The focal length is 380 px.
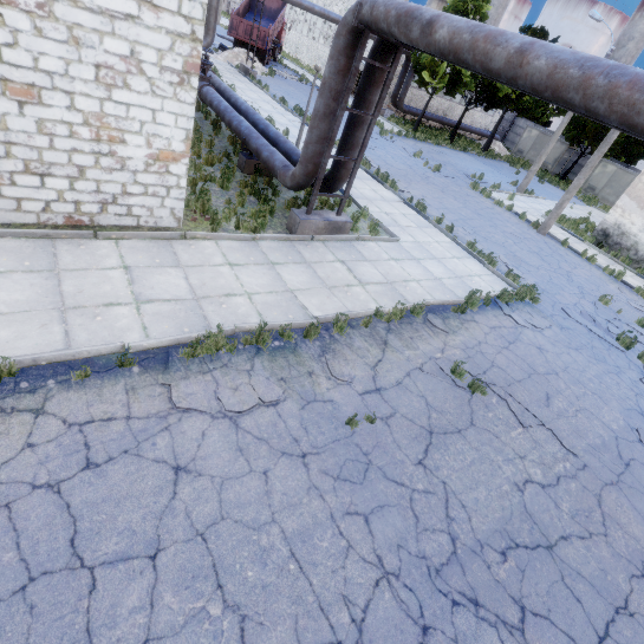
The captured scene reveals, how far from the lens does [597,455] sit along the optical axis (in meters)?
7.22

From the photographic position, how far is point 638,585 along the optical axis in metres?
5.38

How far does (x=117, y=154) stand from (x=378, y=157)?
15971 millimetres

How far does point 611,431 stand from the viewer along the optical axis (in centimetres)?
794

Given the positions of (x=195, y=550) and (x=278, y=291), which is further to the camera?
(x=278, y=291)

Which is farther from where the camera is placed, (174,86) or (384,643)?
(174,86)

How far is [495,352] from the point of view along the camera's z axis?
8.87 meters

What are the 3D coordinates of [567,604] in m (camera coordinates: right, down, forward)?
(3.14, 3.58, 4.87)

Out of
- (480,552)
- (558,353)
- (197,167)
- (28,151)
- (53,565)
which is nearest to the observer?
(53,565)

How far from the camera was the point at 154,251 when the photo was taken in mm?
7679

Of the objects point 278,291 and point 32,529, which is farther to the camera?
point 278,291

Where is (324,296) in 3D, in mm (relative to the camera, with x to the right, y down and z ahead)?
(69, -589, 8313)

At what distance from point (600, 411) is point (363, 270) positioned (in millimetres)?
6347

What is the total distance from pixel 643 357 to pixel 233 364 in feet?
39.5

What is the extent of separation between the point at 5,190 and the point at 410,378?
7901 millimetres

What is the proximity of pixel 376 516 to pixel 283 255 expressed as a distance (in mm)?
6092

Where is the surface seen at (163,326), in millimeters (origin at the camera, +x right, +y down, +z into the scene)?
(-2564, 63, 6249)

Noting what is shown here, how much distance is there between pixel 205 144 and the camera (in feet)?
43.2

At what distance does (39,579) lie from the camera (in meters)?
3.56

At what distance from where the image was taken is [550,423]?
744 cm

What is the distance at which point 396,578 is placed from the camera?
4.47m

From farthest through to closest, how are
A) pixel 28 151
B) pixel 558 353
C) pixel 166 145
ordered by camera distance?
pixel 558 353
pixel 166 145
pixel 28 151

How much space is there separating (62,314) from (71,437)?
2.16 m
